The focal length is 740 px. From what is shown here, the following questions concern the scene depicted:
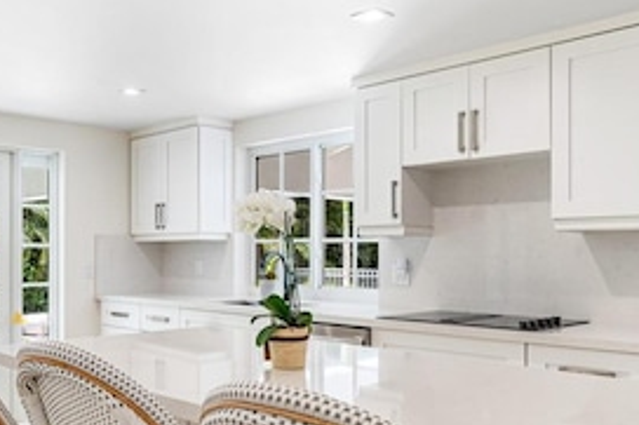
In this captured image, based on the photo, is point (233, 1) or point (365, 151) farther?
point (365, 151)

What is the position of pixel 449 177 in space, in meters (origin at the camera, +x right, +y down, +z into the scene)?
(0.67, -0.18, 4.15)

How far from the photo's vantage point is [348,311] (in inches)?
171

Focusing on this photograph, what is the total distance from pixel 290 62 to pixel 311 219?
145 centimetres

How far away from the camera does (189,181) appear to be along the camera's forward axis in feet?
16.9

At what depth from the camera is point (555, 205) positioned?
3394 mm

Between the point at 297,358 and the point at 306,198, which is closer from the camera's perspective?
the point at 297,358

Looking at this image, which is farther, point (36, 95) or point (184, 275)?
point (184, 275)

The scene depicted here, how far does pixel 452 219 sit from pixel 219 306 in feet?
4.89

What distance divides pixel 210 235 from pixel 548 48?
256 centimetres

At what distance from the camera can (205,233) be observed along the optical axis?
5.10m

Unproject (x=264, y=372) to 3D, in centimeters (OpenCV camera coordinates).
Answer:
(-15, 42, 193)

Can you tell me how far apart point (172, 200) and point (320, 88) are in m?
1.51

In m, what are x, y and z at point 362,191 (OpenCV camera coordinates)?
(0.21, -0.11, 4.10)

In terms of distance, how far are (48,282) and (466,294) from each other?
2.94 meters

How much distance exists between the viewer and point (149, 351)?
2.18 m

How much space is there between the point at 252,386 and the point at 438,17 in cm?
255

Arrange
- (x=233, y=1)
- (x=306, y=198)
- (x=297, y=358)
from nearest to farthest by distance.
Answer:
(x=297, y=358), (x=233, y=1), (x=306, y=198)

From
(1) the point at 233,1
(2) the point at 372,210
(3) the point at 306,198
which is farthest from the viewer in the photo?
(3) the point at 306,198

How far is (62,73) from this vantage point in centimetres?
383

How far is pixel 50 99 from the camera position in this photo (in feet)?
14.6

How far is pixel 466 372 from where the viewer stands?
1.92 meters

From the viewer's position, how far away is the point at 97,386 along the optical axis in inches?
46.2
